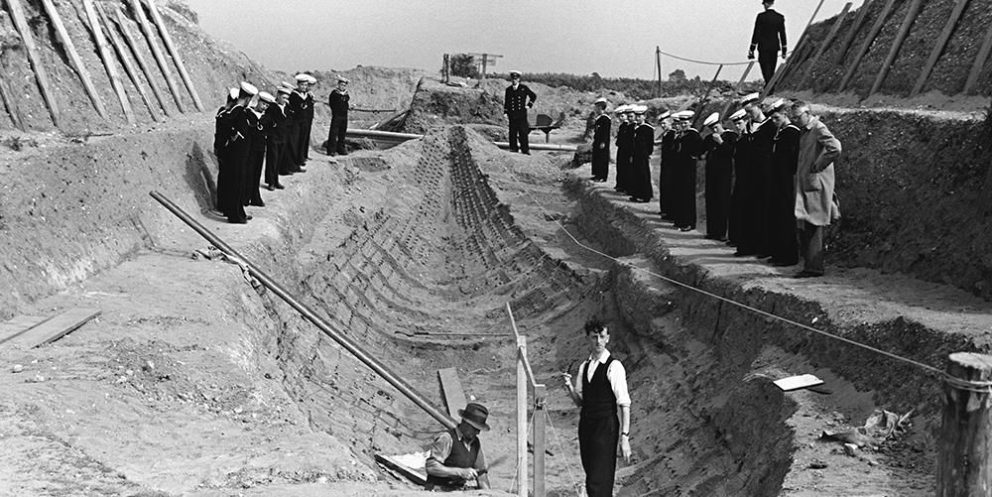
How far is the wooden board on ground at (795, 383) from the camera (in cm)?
765.6
